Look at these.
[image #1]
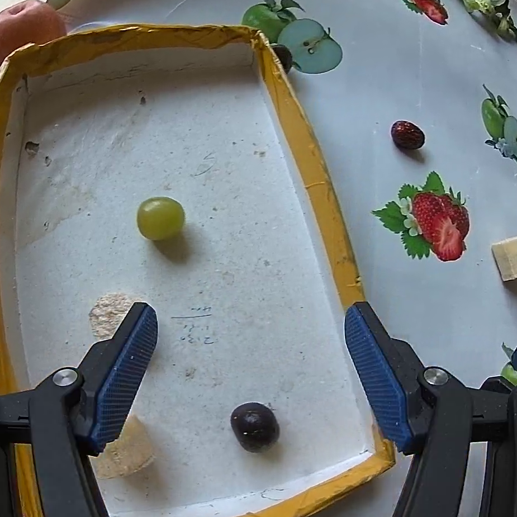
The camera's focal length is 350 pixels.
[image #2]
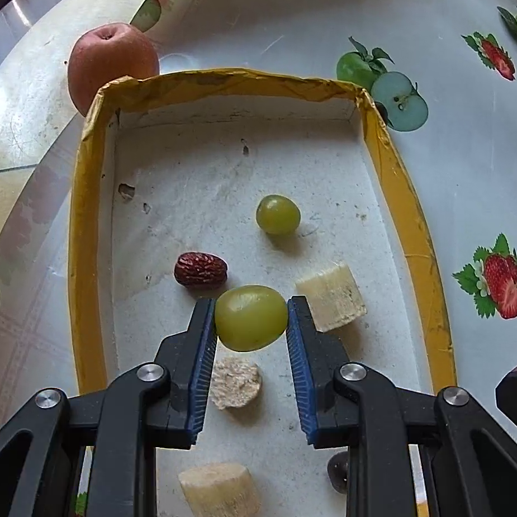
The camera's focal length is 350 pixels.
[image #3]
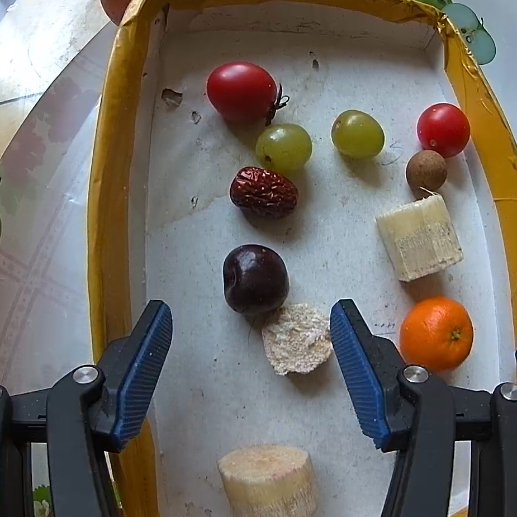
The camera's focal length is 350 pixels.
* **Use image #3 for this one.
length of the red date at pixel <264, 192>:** 3.0 centimetres.
